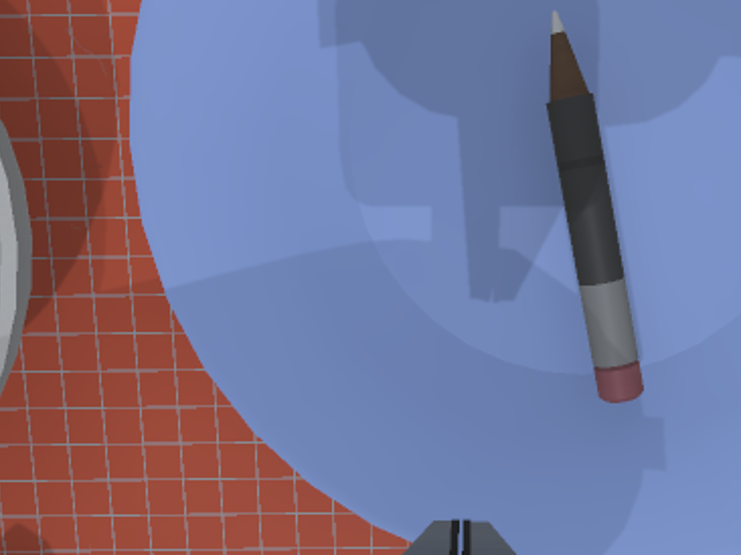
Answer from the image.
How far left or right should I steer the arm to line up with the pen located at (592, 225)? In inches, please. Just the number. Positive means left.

-1.1

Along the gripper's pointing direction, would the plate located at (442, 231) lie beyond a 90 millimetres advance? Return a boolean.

false

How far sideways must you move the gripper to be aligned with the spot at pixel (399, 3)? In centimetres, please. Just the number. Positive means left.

1.3

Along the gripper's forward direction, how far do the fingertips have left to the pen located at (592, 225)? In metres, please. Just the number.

0.036

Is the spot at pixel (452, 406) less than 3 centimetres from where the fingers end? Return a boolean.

false

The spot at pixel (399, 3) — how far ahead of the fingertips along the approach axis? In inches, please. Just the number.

1.9

